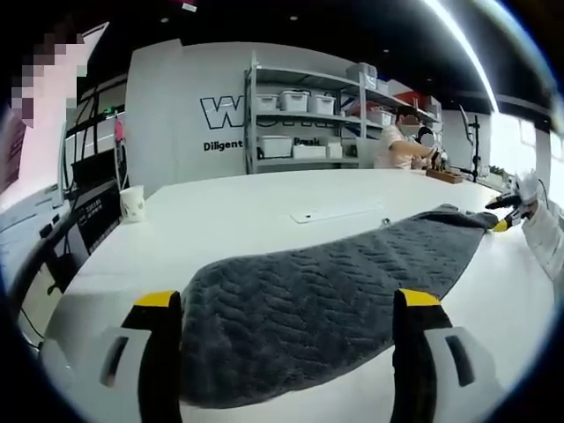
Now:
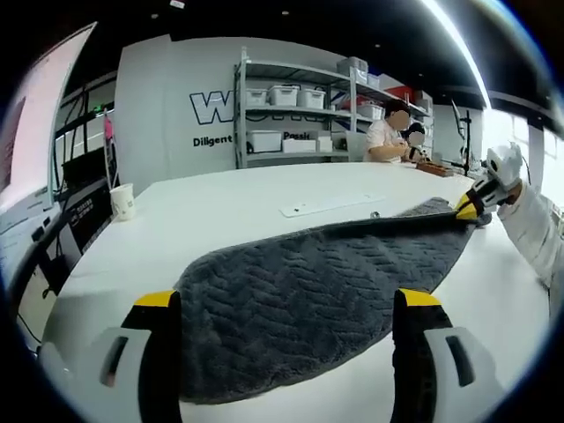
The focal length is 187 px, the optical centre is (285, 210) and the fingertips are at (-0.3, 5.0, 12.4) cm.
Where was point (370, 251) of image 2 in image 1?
[382, 257]
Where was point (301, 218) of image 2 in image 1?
[313, 224]
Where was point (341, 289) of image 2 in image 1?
[353, 295]
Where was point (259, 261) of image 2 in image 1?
[272, 267]
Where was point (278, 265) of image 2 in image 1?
[291, 271]
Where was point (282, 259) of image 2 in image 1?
[294, 265]
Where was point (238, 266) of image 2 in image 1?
[250, 271]
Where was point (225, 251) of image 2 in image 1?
[238, 257]
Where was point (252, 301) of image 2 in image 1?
[264, 306]
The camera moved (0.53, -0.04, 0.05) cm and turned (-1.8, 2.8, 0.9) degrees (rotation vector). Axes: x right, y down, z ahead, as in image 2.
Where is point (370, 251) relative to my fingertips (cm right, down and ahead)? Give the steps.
In image 1: (382, 257)
Lens distortion: too large to triangulate
Estimated depth ≈ 23.0 cm
Right of the camera ≈ 11.5 cm
Down from the camera ≈ 5.5 cm
Offset = (right, down, depth) - fingertips = (11.5, 5.5, 23.0) - (-0.3, 5.0, 12.4) = (11.8, 0.5, 10.6) cm
Between the fingers? no
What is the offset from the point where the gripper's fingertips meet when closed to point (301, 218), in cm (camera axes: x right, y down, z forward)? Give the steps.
In image 1: (313, 224)
Lens distortion: small
Corrected for the turn = (313, 224) rotated by (1.8, -2.8, -0.9) degrees = (304, 218)
Disparity in x = 304 - 301 = 3 px, too small to triangulate
Estimated depth ≈ 36.1 cm
Right of the camera ≈ 3.2 cm
Down from the camera ≈ 1.4 cm
Offset = (right, down, depth) - fingertips = (3.2, 1.4, 36.1) - (-0.3, 5.0, 12.4) = (3.5, -3.6, 23.7) cm
Between the fingers? no
